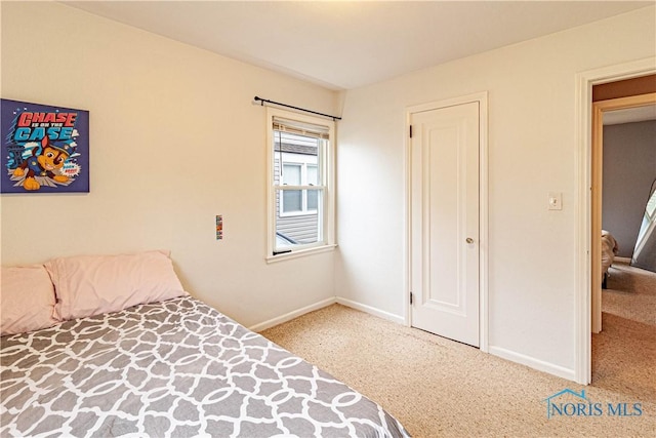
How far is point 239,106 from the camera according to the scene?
2844 millimetres

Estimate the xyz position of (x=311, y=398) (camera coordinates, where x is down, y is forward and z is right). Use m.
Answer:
(0.63, 1.14, -0.06)

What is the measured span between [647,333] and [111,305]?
170 inches

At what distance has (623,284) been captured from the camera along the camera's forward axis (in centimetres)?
444

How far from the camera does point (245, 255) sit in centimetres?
296

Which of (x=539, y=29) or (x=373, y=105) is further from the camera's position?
(x=373, y=105)

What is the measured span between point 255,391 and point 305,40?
2287mm

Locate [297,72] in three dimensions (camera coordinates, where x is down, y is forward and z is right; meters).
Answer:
(-1.37, 3.06, -0.28)

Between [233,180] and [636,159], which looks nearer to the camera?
[233,180]

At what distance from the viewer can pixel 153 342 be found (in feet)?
5.13

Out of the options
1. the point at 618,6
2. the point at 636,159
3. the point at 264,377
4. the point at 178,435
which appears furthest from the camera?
the point at 636,159

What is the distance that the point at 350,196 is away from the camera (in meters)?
3.67

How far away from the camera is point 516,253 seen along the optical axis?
8.31ft

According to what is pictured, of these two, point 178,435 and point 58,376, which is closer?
point 178,435

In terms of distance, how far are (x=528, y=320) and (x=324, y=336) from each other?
167 centimetres

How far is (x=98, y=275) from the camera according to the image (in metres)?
1.94

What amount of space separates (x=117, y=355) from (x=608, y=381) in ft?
9.95

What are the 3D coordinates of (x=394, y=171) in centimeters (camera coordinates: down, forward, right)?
(-47, 325, 66)

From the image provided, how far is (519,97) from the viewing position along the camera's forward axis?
2.46 metres

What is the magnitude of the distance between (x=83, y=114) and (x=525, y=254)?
3.19m

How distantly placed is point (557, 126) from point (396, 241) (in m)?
1.61

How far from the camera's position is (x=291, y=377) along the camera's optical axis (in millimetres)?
1260

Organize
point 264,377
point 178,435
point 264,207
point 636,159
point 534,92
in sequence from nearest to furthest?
point 178,435, point 264,377, point 534,92, point 264,207, point 636,159
